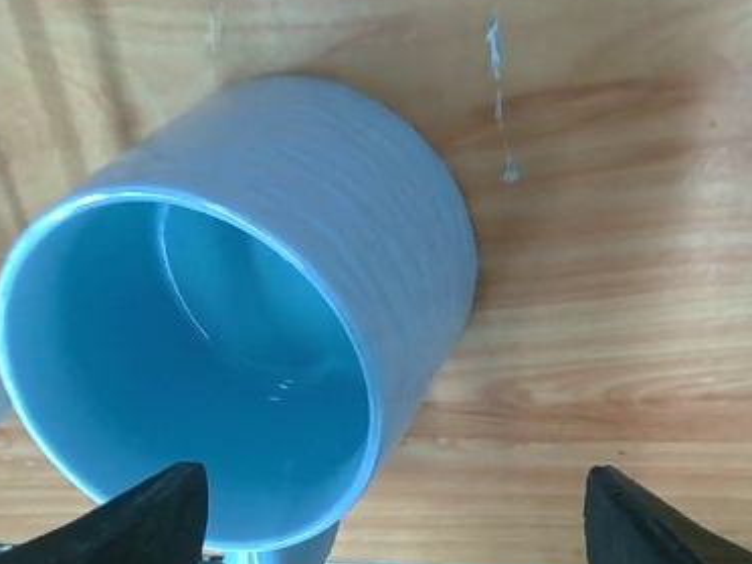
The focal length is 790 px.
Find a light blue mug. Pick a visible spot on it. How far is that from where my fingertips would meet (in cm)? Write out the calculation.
Where the fingertips would meet: pixel (392, 488), depth ≈ 14.9 cm
Light blue mug: pixel (245, 304), depth ≈ 25.0 cm
Forward = object depth - fingertip depth = 25.0 - 14.9 = 10.1 cm
Right of the fingertips ≈ -5.1 cm
Down from the fingertips ≈ -4.5 cm
Total distance = sqrt(forward^2 + right^2 + down^2) = sqrt(10.1^2 + (-5.1)^2 + (-4.5)^2) = 12.2 cm
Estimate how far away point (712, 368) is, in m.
0.234
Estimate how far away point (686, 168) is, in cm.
20.7
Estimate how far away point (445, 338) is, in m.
0.206
